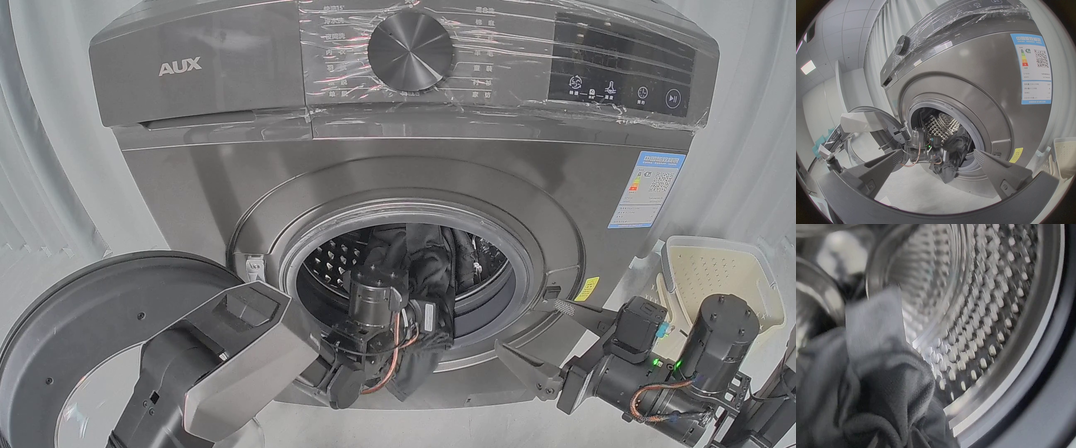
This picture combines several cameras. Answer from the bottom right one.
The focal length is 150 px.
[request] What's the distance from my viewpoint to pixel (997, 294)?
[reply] 9.9 inches
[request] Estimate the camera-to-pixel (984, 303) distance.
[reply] 10.6 inches
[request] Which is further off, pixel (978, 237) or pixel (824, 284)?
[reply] Pixel (978, 237)
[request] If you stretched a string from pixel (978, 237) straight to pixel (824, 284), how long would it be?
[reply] 10.8 inches
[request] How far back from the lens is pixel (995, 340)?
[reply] 9.7 inches
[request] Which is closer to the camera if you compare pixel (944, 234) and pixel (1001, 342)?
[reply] Pixel (1001, 342)
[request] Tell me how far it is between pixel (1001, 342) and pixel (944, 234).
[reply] 9.2 inches
